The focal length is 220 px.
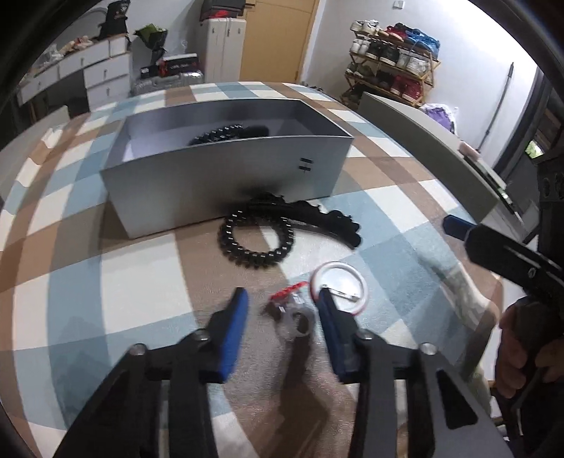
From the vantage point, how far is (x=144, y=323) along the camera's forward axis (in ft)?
0.343

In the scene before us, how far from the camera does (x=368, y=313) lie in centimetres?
13.5

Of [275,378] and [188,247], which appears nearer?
[275,378]

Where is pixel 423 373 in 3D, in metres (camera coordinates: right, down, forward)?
(0.047, 0.045, 0.051)

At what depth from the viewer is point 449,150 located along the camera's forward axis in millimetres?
317

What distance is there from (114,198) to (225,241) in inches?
3.23

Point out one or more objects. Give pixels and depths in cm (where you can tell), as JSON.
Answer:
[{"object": "open grey box", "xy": [226, 183], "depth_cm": 13.9}, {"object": "black band", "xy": [328, 222]}, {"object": "round white badge", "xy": [340, 287], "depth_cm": 14.2}, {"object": "black bead bracelet", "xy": [256, 243]}]

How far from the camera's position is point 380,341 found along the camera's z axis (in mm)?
70

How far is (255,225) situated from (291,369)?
0.345ft

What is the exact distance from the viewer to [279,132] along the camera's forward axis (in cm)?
22.6

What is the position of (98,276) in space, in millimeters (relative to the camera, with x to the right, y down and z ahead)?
(-132, 26, 112)

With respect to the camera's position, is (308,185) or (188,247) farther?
(308,185)

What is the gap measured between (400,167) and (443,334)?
0.248m

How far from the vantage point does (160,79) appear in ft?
2.864

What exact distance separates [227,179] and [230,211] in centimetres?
3.2

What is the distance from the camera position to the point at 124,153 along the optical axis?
13.5 cm

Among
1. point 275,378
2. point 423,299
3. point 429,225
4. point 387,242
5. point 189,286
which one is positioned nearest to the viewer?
point 275,378

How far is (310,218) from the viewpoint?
16.3 cm
